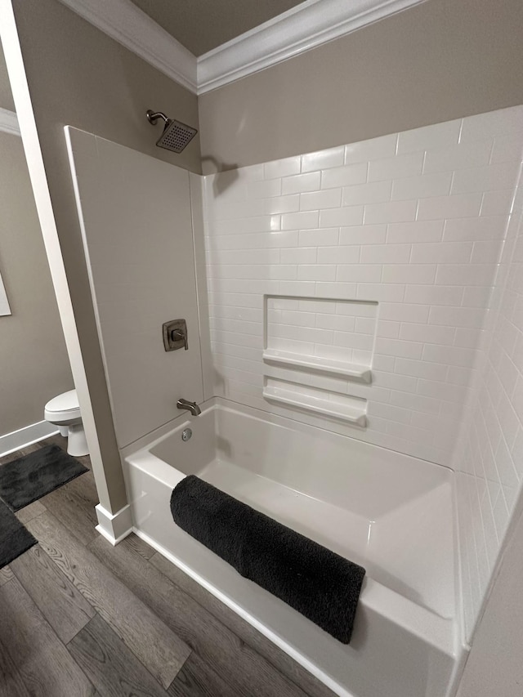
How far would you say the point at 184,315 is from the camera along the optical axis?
1.57m

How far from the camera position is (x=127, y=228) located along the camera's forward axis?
3.98ft

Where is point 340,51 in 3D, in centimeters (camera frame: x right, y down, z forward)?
(31, -118, 110)

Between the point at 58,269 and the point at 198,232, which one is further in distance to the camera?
the point at 198,232

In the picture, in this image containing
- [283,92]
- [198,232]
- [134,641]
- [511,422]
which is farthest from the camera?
[198,232]

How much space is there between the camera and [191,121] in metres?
1.46

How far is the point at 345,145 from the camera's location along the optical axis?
3.83 ft

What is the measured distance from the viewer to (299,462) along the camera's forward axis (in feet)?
5.39

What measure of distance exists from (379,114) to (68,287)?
1.38 meters

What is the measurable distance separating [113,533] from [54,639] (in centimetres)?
39

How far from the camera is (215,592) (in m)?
1.21

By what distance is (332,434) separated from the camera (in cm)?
151

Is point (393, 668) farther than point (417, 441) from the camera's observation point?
No

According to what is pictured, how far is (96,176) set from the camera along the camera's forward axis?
42.6 inches

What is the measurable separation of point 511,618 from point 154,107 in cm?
201

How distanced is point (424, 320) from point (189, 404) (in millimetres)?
1243

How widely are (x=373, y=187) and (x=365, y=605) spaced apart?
145cm

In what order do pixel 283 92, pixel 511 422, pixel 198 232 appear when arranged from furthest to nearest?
pixel 198 232 → pixel 283 92 → pixel 511 422

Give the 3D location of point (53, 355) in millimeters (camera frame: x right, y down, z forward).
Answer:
(-1677, 59, 2242)

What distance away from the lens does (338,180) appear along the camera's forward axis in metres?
1.21

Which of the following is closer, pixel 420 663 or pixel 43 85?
pixel 420 663

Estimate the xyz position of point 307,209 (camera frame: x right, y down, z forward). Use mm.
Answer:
(217, -653, 1308)

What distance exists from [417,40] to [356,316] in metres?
1.00
